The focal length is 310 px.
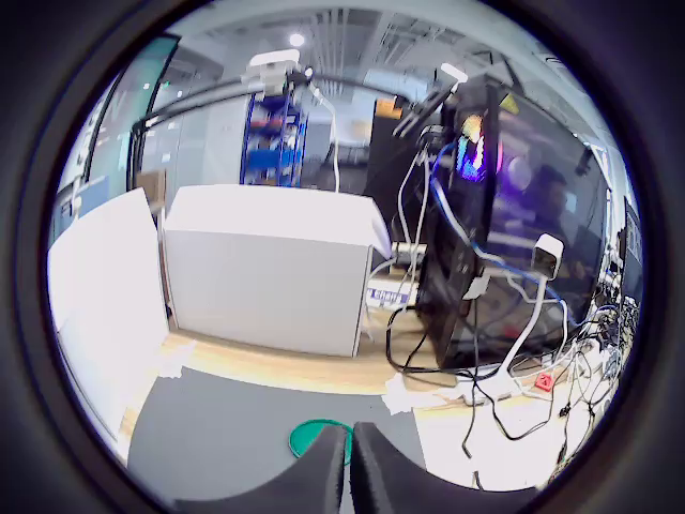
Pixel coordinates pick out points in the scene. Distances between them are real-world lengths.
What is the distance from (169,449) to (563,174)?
28.49 inches

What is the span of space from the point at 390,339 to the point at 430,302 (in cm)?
10.4

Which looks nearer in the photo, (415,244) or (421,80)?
(415,244)

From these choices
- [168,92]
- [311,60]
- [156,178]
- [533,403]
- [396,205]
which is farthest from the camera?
[311,60]

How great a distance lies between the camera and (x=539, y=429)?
0.266m

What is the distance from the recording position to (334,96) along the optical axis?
4.799 m

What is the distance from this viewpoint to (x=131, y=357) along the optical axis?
0.298 metres

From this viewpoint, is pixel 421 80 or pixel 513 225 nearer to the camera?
pixel 513 225

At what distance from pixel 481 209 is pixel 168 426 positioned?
1.714ft

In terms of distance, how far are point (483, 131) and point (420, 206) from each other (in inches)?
8.42

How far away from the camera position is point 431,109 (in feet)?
1.198

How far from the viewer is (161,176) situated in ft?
4.702

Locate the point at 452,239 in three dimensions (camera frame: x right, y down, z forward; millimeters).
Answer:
(170, -42, 461)

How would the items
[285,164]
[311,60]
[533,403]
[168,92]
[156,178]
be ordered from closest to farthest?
[533,403]
[156,178]
[168,92]
[311,60]
[285,164]

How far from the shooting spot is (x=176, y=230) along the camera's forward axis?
0.386 m

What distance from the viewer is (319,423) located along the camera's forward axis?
33.4cm

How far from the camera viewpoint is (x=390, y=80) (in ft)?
13.672

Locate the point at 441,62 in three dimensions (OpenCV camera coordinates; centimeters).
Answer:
(145.5, -308.9, 314.8)

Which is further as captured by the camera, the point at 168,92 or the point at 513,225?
the point at 168,92

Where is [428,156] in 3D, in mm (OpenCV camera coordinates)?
(144, -190, 481)

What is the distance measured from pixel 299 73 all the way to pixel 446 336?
46.6 centimetres

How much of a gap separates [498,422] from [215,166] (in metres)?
4.792

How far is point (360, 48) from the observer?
11.049 ft
